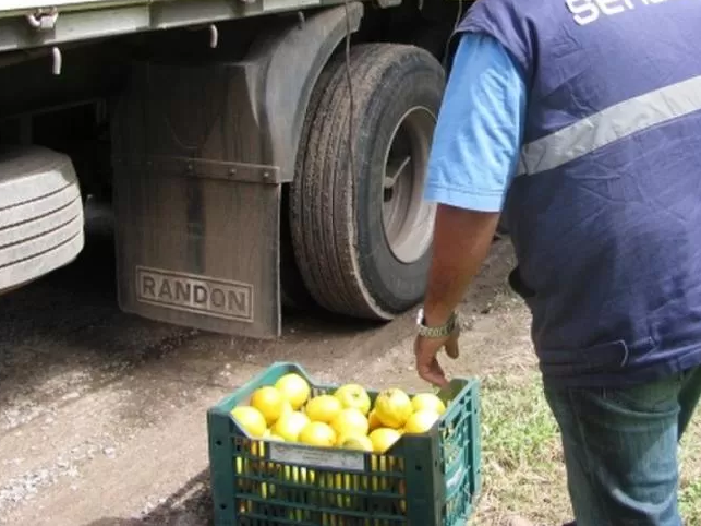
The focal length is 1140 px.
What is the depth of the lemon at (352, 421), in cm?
300.6
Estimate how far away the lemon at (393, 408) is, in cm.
303.9
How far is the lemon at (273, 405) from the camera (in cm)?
307.4
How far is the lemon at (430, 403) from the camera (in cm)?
304.5
